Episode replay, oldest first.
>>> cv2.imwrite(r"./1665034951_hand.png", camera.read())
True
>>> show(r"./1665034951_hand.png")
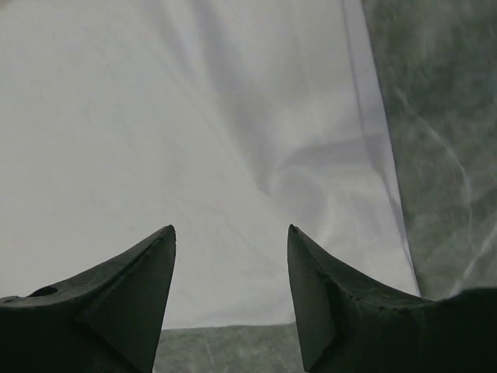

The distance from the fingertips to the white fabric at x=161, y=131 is 12.0 cm.
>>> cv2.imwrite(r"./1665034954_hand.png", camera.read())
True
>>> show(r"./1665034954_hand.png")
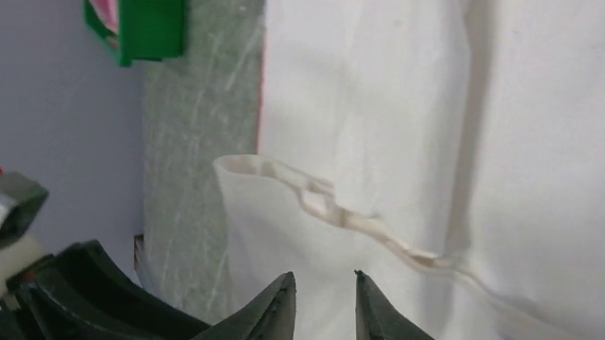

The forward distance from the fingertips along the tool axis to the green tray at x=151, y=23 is 33.5 cm.
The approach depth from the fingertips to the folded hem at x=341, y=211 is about 8.5 cm.
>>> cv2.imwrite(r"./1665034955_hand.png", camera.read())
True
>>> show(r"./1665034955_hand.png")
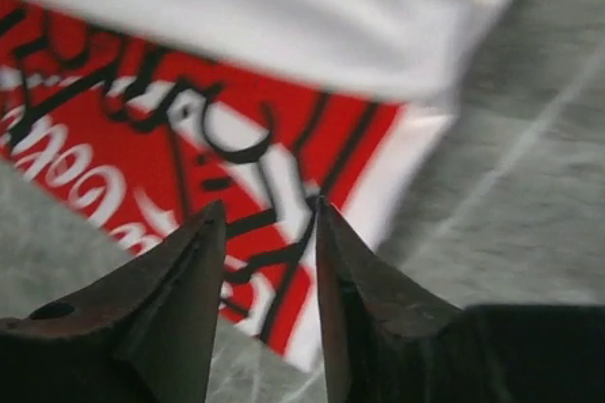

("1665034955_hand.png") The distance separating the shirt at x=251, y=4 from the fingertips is 9.0 cm.
